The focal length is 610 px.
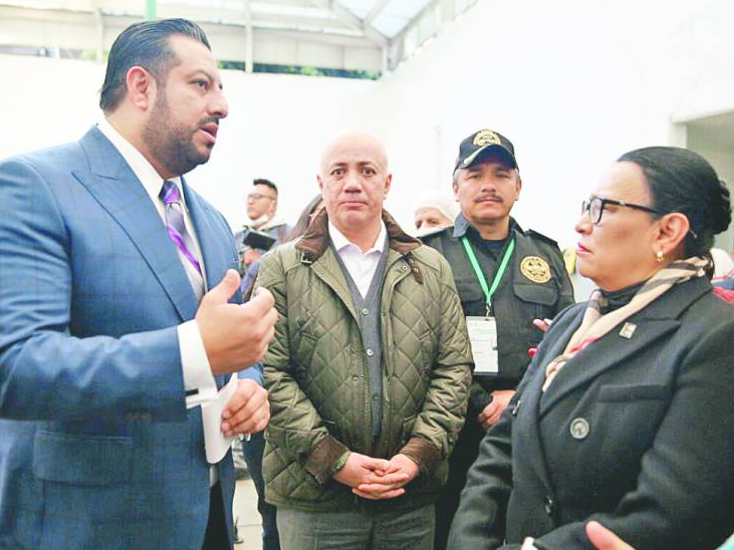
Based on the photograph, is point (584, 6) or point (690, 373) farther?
point (584, 6)

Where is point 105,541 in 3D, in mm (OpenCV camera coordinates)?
(-503, 514, 1154)

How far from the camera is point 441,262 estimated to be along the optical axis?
2200mm

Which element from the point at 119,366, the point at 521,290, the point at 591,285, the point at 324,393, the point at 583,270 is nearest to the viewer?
the point at 119,366

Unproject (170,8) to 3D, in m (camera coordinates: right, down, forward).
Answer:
(-3.44, -4.66, 10.62)

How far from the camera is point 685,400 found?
1208mm

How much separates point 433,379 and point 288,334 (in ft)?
1.66

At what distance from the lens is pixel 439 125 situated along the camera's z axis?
10.0 metres

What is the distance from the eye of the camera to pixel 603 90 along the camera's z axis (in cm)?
640

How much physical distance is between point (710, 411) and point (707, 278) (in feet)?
1.20

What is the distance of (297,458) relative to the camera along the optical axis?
184 cm

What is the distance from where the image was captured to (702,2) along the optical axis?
518 centimetres

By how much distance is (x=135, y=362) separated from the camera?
100cm

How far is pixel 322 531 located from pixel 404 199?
32.7 feet

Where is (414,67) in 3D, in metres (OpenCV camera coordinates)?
(0.83, -3.66, 10.88)

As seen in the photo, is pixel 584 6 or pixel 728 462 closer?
pixel 728 462

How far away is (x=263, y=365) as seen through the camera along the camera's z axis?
1.91m

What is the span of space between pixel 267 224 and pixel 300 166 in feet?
22.9

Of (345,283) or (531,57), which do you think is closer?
(345,283)

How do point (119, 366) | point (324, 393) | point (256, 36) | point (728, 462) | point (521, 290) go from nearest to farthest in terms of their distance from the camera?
point (119, 366), point (728, 462), point (324, 393), point (521, 290), point (256, 36)

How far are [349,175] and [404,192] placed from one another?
9435mm

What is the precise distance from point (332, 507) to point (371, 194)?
102 centimetres

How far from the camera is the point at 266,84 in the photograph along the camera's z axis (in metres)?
11.5
